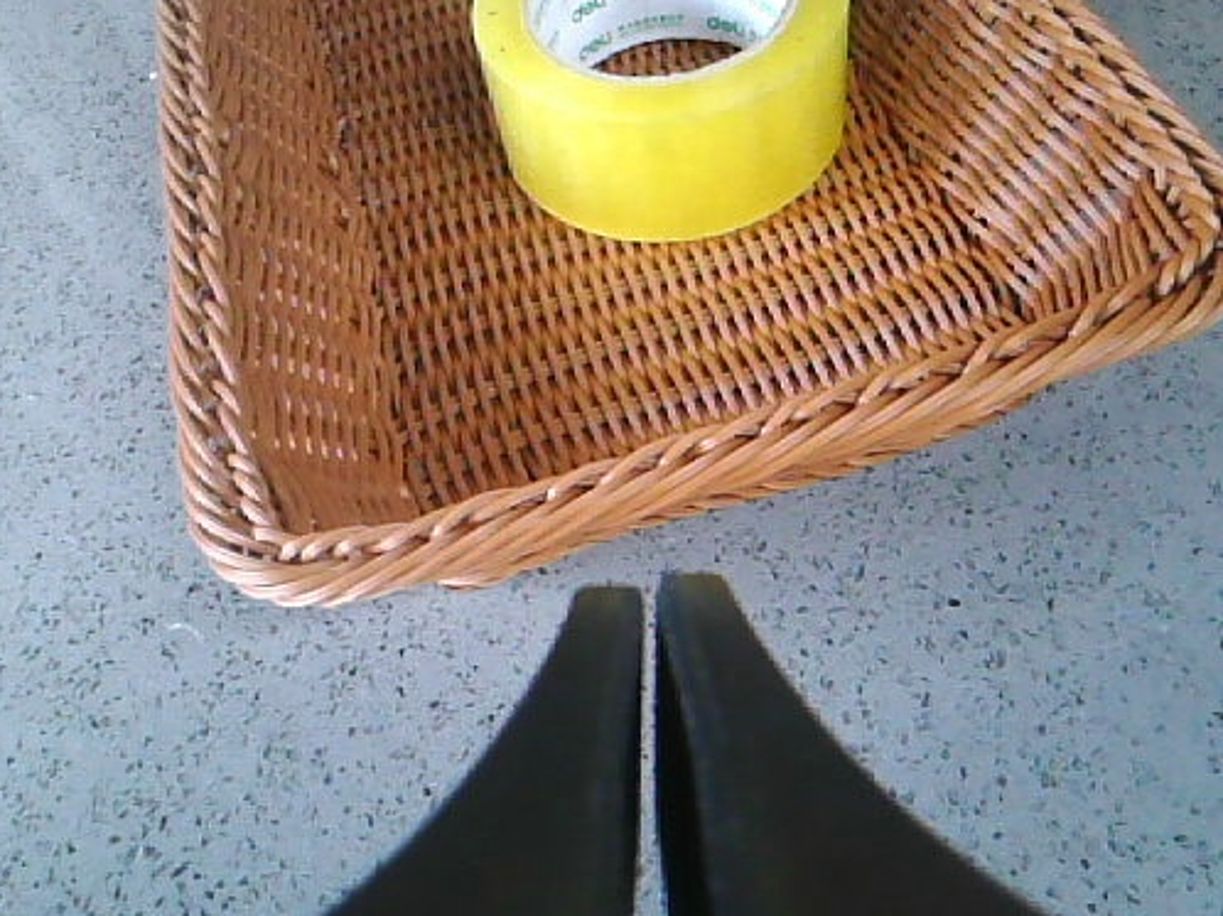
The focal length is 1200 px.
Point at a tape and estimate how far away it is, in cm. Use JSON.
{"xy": [671, 158], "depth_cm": 32.5}
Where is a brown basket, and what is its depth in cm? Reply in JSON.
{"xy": [438, 381], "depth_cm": 32.9}
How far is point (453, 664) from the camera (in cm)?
29.3
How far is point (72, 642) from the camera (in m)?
0.308
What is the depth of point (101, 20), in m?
0.467
